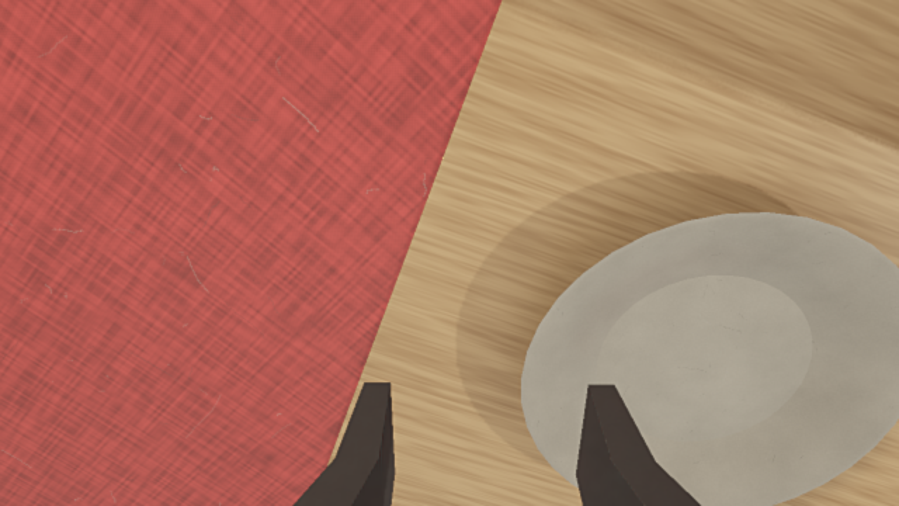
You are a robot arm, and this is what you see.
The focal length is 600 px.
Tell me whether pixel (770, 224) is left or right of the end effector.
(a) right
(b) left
a
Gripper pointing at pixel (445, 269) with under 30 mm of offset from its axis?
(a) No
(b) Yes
a
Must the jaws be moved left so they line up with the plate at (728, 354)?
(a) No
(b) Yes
a
